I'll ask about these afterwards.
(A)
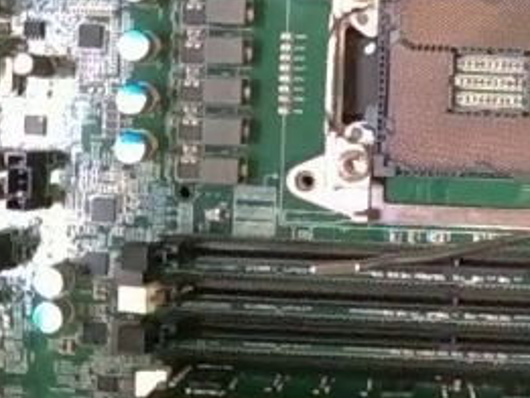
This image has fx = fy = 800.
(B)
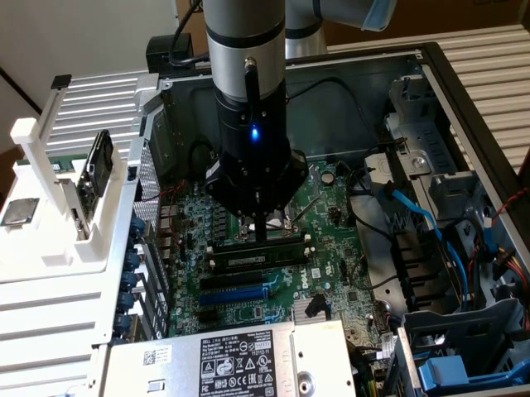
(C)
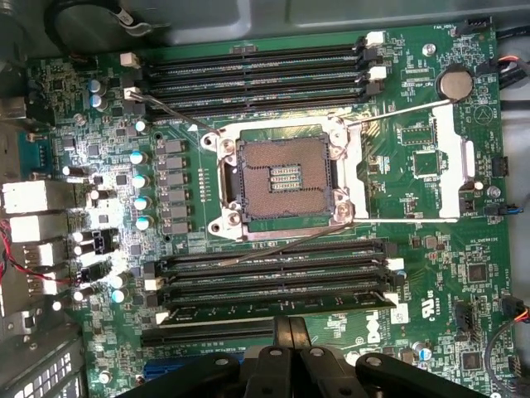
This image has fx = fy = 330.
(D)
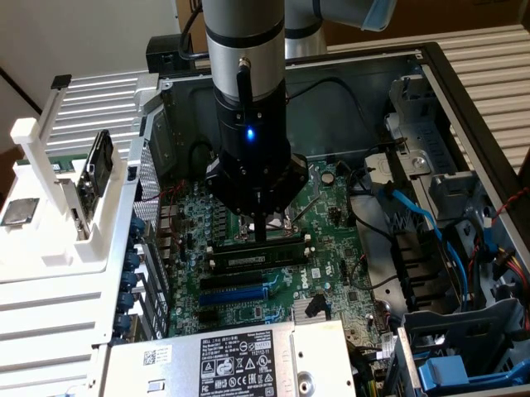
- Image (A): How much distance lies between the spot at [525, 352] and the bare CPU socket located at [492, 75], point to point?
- 0.074 metres.
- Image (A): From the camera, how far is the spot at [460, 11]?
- 0.202 metres.
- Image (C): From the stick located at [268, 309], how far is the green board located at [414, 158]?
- 0.134 metres.
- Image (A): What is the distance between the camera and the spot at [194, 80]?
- 0.218 metres.
